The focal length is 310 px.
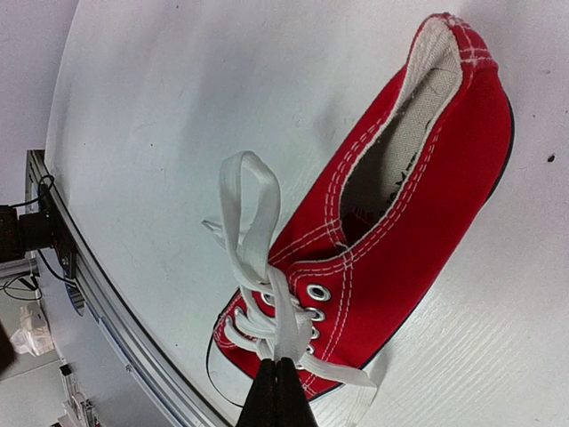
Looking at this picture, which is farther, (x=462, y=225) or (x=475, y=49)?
(x=462, y=225)

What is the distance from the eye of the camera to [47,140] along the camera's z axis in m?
0.470

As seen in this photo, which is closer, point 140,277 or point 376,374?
point 376,374

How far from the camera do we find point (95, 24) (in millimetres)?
319

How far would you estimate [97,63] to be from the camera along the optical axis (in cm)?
31.7

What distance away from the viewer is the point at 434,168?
0.095 m

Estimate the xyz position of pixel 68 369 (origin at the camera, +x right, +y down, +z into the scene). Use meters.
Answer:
(-0.557, 0.414, 0.612)

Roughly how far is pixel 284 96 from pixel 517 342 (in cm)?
19.8

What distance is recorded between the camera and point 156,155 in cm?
25.8

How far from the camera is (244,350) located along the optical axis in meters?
0.168

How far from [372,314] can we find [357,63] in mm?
128

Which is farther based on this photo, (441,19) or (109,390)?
(109,390)

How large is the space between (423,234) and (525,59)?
0.107 metres

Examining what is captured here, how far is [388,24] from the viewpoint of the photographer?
0.136 m

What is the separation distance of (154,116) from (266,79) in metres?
0.126

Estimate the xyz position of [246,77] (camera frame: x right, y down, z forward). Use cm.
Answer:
(-2.1, -9.2, 19.2)

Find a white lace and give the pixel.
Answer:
[289,325]

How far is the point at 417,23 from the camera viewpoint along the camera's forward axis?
12.8 cm
